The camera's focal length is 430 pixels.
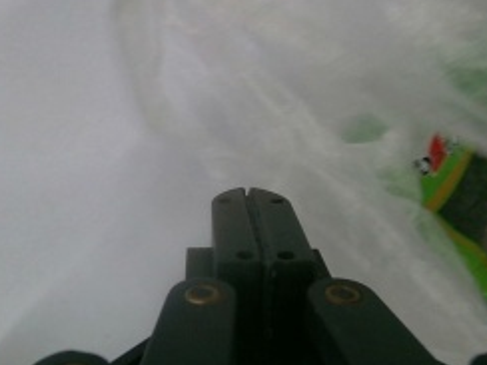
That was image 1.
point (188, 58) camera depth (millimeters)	159
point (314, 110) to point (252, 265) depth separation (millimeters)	87
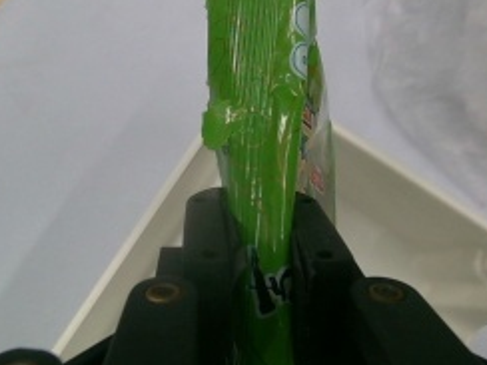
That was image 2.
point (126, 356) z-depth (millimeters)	55
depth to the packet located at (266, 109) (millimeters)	89
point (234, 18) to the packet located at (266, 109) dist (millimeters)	20
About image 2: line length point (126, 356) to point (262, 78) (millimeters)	59
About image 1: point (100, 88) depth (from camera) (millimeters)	150
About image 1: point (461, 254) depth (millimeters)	150
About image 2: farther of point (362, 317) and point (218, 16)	point (218, 16)
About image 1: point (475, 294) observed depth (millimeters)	143
